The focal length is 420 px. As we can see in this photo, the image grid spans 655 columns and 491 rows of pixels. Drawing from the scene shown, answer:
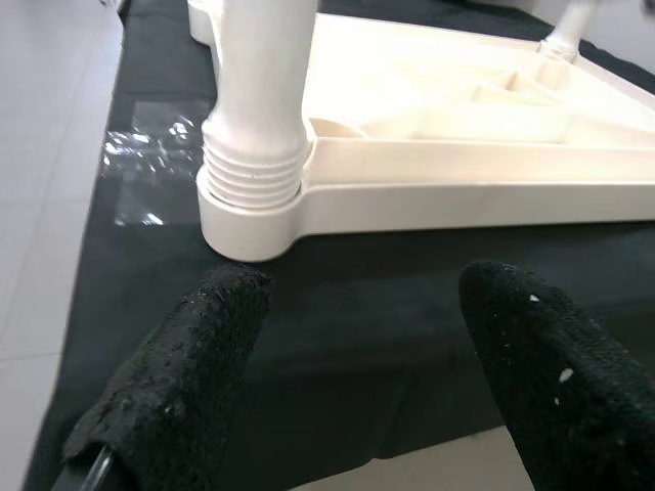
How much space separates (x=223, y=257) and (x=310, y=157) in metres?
0.068

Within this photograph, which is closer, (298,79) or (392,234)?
(298,79)

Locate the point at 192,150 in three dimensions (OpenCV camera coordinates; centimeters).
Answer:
(-8.5, -5.8, 25.8)

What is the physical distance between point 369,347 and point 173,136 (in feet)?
0.608

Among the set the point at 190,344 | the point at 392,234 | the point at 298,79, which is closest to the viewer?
the point at 190,344

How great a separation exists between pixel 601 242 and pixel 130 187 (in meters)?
0.289

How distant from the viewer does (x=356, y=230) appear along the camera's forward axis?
0.226 m

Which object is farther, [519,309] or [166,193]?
[166,193]

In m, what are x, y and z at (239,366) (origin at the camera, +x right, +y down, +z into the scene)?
(-0.017, 0.024, 0.080)

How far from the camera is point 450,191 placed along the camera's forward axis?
0.747 ft

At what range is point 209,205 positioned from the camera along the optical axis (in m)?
0.190

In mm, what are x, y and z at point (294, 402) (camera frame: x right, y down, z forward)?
(-15, 68, 178)

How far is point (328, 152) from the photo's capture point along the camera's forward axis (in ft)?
0.714

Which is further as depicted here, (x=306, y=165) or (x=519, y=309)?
(x=306, y=165)

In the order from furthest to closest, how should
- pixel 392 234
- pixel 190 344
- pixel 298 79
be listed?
1. pixel 392 234
2. pixel 298 79
3. pixel 190 344

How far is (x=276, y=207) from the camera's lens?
19.1 cm

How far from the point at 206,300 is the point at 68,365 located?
0.364 feet

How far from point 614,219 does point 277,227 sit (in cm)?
24.1

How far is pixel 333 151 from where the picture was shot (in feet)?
0.716

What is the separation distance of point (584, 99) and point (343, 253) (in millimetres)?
343

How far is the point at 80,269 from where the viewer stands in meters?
0.183

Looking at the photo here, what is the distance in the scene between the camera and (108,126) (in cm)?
26.6

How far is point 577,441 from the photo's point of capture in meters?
0.061
